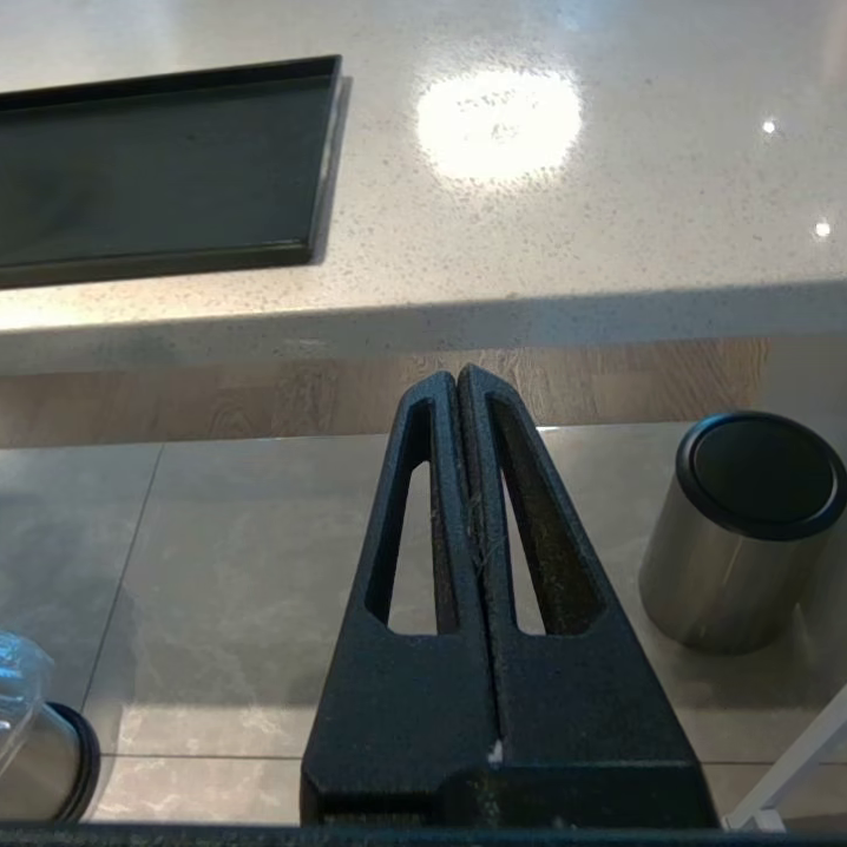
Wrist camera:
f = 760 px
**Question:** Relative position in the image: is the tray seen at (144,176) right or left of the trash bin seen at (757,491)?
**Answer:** Left

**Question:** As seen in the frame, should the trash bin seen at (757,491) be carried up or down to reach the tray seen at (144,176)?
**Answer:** Up

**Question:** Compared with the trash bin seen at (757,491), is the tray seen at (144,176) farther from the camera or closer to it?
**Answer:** Closer

